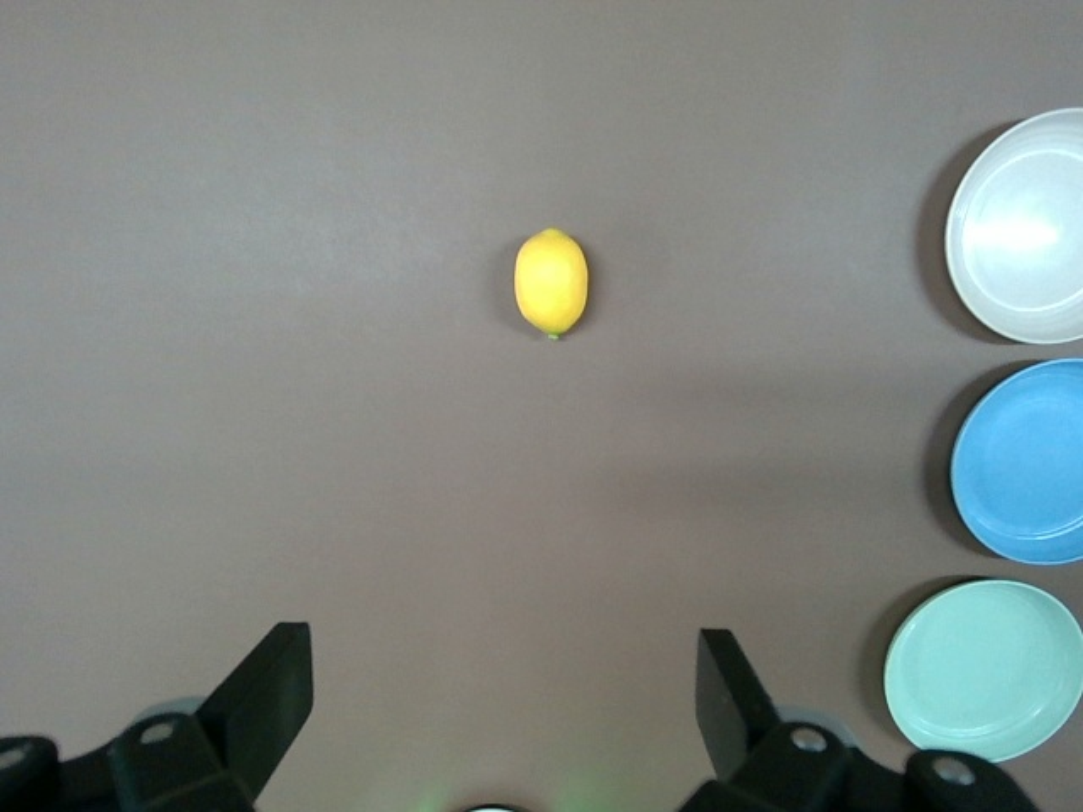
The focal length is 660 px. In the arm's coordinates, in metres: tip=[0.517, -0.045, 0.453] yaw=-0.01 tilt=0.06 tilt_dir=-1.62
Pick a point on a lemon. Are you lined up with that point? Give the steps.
Lemon: pixel (550, 263)
Going straight down, the gripper lands at: (537, 407)
Offset right in the image ~ 0.014 m
Offset up in the image ~ 0.128 m
Image right, in the arm's axes = (cos(yaw), sin(yaw)) = (cos(-0.01), sin(-0.01)) = (1.000, -0.010)
Image up, in the arm's axes = (-sin(yaw), cos(yaw)) = (0.010, 1.000)
Move = offset right * image right + offset up * image up = 0.014 * (1.000, -0.010) + 0.128 * (0.010, 1.000) = (0.015, 0.128) m
Goal = tip + move = (0.517, -0.045) + (0.015, 0.128) = (0.532, 0.083) m
Length of the move = sqrt(0.015**2 + 0.128**2) = 0.129 m
Lined up (within 0.02 m)? 0.129 >= 0.02, so no
